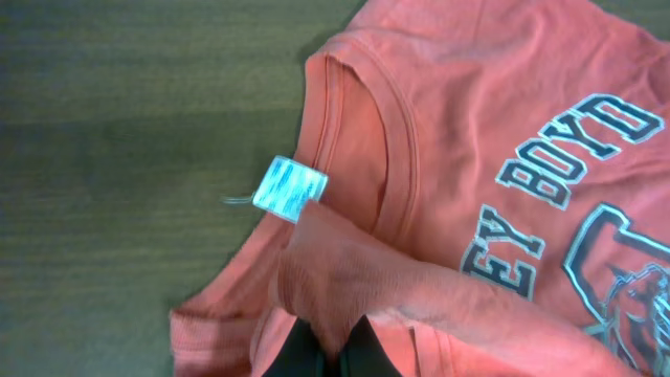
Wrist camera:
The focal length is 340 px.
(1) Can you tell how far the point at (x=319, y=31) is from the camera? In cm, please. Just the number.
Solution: 23.4
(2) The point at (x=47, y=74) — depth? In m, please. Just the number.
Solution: 0.218
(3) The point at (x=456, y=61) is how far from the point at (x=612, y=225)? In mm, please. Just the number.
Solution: 142
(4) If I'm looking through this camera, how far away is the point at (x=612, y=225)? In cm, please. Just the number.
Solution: 20.9
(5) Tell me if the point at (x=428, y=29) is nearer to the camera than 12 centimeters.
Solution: No
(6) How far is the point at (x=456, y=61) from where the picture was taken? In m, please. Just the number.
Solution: 0.223
